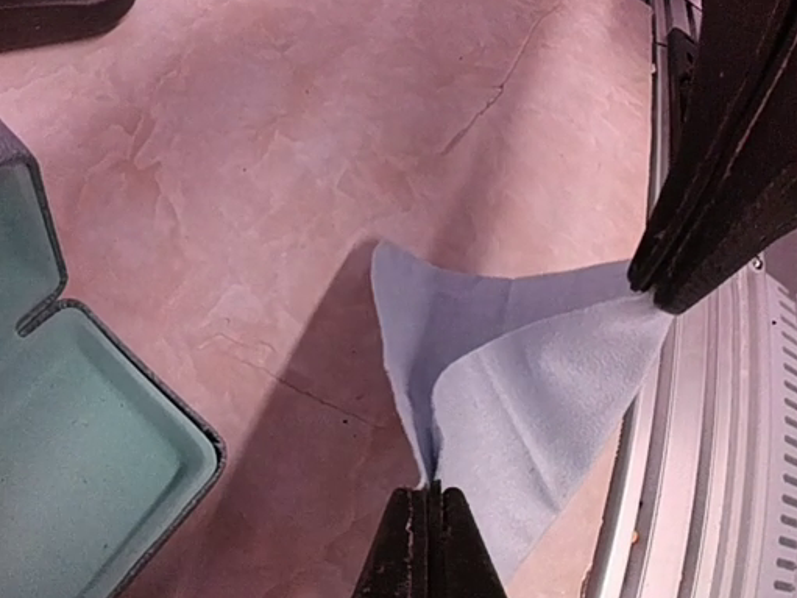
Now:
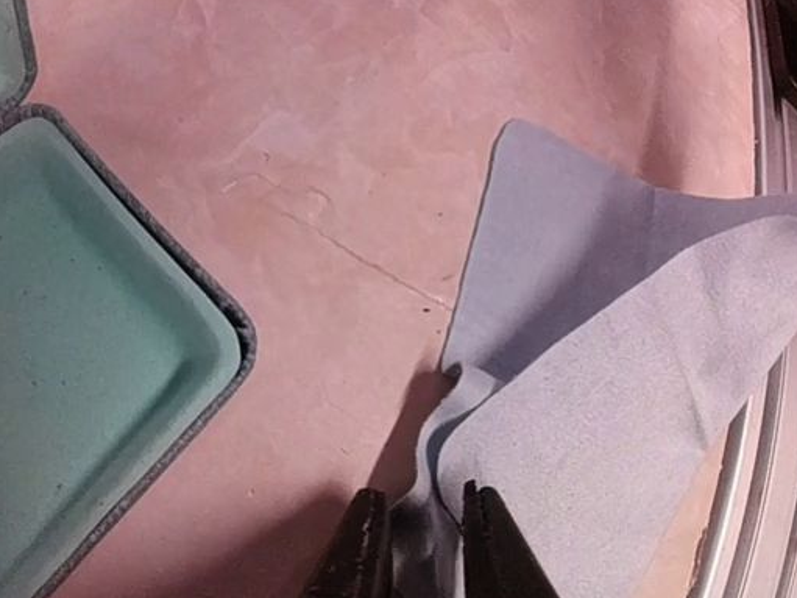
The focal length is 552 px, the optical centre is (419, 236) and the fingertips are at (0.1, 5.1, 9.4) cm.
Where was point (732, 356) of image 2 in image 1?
[565, 430]
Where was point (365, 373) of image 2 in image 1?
[304, 466]
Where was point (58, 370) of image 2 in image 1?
[100, 472]
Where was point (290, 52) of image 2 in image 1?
[240, 236]
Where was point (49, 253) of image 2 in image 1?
[86, 396]
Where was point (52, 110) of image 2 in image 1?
[80, 303]
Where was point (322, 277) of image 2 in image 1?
[270, 403]
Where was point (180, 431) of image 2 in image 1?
[182, 506]
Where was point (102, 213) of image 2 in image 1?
[119, 369]
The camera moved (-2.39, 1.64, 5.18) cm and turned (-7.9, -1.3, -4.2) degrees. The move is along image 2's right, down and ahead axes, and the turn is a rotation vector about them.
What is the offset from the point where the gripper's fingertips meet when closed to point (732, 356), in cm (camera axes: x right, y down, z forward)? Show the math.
Same point in image 1: (565, 430)
Lens distortion: too large to triangulate
Depth by eye ≈ 11.6 cm
Right of the camera ≈ 7.5 cm
Down from the camera ≈ 2.9 cm
From the fingertips = (right, down, depth) − fingertips = (7.5, 2.9, 11.6) − (0.1, 5.1, 9.4) = (7.4, -2.2, 2.2) cm
Between the fingers? no
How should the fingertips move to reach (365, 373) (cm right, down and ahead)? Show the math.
Same point in image 1: (304, 466)
Lens distortion: too large to triangulate
Depth by eye ≈ 10.7 cm
Right of the camera = (x − centre x) × depth ÷ focal length = (365 − 419) × 10.7 ÷ 552 = -1.0 cm
Down from the camera = (y − centre y) × depth ÷ focal length = (373 − 236) × 10.7 ÷ 552 = 2.7 cm
From the fingertips = (right, down, depth) − fingertips = (-1.0, 2.7, 10.7) − (0.1, 5.1, 9.4) = (-1.1, -2.4, 1.3) cm
Between the fingers? no
